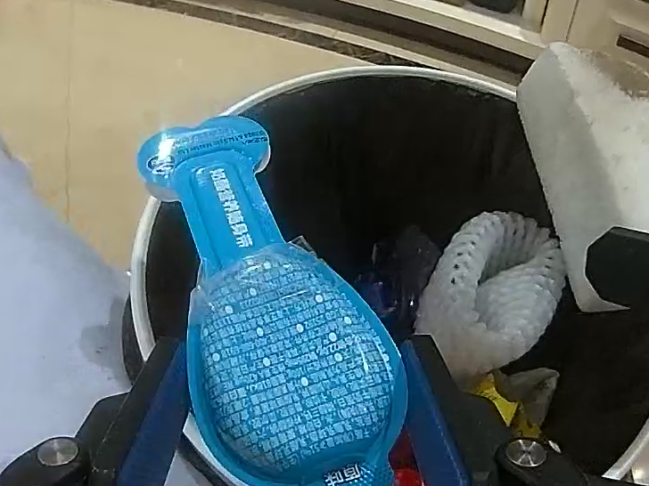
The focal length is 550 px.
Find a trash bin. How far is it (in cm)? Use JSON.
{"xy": [373, 150], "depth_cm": 26.4}
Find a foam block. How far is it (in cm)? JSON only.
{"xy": [611, 146], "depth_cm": 13.0}
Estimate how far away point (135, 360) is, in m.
0.175
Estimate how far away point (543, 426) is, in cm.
23.4
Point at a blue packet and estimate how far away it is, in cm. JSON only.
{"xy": [294, 367], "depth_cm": 10.7}
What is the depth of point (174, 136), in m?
0.145
